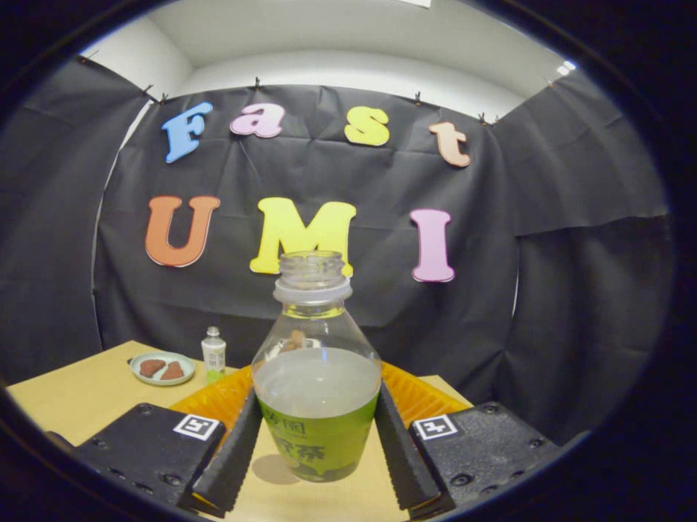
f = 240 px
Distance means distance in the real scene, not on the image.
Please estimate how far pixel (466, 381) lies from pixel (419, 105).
1463mm

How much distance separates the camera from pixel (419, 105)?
893mm

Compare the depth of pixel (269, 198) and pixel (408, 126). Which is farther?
Pixel (408, 126)

